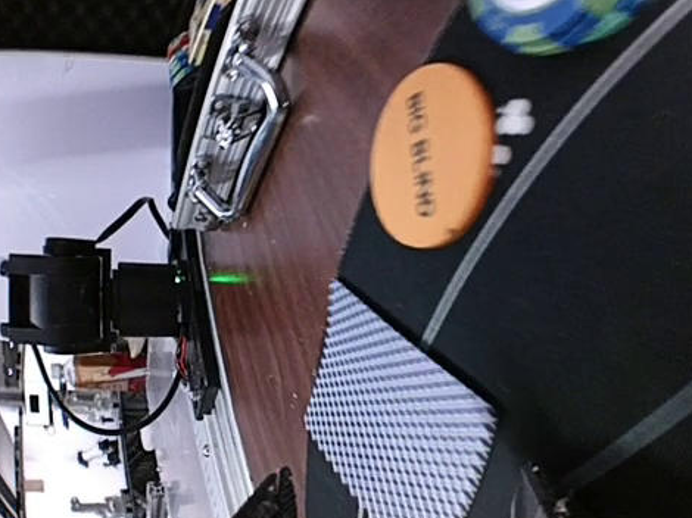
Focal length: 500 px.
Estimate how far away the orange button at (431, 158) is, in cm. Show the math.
True size ~ 4.8 cm
Edge pixels: (427, 248), (437, 64)
Apparent size = sqrt((437 - 427)**2 + (248 - 64)**2) = 184 px
Distance from the camera = focal length * true size / apparent size = 500 * 4.8 / 184 = 13.0 cm
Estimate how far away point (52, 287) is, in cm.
29.9
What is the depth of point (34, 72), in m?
0.392
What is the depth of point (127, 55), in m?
0.407
